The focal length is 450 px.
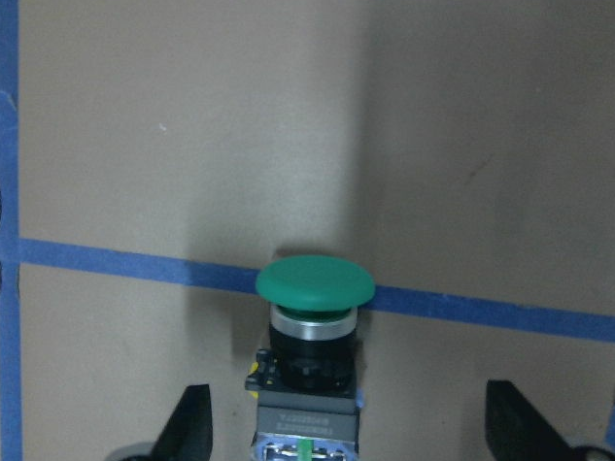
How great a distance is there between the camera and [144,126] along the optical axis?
0.533 ft

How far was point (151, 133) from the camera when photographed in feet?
0.53

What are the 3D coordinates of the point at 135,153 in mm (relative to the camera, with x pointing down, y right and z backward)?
(-28, -63, -164)

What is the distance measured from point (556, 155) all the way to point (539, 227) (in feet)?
0.08

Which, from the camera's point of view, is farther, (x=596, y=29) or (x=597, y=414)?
(x=597, y=414)

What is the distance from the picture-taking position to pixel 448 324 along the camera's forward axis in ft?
0.55

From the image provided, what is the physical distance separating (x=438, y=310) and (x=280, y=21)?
0.383ft

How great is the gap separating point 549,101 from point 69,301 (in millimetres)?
191

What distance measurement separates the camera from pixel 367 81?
0.507 feet

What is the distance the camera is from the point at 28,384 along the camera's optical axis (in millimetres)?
185

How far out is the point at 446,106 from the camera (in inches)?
6.06

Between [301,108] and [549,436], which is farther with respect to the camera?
[301,108]

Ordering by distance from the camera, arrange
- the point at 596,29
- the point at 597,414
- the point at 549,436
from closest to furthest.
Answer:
the point at 549,436
the point at 596,29
the point at 597,414

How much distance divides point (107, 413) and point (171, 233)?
8.2 centimetres

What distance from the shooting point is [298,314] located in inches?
5.64

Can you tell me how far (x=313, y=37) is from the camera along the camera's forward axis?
0.503 ft

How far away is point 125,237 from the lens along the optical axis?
0.559 ft

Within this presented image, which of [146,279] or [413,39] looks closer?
[413,39]

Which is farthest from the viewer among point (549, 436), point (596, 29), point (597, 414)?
point (597, 414)

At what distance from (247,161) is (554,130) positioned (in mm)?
107

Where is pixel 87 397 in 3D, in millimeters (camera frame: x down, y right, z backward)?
(68, -90, -184)

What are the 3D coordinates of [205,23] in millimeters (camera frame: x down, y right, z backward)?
(-71, -35, -155)

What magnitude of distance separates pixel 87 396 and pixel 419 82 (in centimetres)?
17.7
